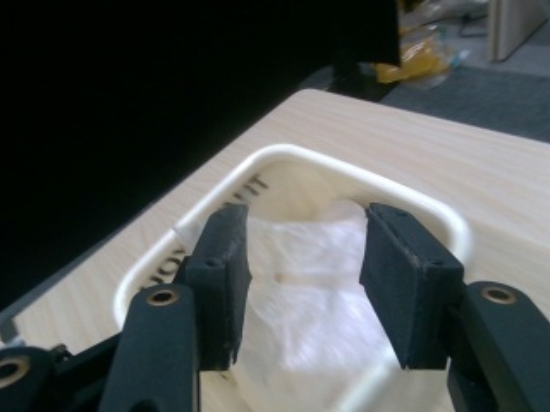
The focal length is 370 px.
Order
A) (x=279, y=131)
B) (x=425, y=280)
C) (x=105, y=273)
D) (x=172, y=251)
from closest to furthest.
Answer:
(x=425, y=280) < (x=172, y=251) < (x=105, y=273) < (x=279, y=131)

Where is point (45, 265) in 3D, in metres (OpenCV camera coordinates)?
(-0.761, 0.197, 1.227)

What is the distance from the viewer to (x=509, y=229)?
326 mm

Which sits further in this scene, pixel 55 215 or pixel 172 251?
pixel 55 215

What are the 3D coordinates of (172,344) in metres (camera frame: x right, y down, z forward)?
(-0.016, 0.021, 0.058)

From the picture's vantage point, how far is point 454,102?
148.1 cm

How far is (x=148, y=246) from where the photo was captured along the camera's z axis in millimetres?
477

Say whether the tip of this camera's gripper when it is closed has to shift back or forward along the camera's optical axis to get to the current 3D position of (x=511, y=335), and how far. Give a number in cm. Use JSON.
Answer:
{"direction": "back", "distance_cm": 5.3}

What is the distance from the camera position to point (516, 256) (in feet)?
1.01

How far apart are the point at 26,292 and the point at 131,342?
1446mm

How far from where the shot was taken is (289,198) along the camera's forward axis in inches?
11.35

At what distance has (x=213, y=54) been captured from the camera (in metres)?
1.30

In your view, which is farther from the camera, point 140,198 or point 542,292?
point 140,198

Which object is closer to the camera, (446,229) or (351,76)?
(446,229)

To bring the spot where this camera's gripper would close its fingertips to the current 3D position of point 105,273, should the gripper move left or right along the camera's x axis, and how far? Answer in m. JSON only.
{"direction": "left", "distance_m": 0.222}

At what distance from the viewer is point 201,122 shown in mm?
1379

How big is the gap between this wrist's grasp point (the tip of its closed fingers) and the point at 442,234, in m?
0.10

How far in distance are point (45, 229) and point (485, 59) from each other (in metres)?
1.84

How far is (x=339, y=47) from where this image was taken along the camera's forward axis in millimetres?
1596

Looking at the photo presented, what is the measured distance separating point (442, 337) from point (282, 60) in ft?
5.08

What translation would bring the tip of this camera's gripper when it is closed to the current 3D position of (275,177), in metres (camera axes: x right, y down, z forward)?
(-0.008, -0.027, 0.163)

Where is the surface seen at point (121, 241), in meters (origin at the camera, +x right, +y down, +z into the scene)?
(-0.209, 0.048, 0.505)

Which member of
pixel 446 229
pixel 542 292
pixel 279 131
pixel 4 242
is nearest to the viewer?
pixel 446 229

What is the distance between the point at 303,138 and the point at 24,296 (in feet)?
3.92

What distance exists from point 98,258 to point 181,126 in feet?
3.00

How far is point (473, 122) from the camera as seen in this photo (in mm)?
1367

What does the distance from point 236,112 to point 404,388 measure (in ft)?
4.54
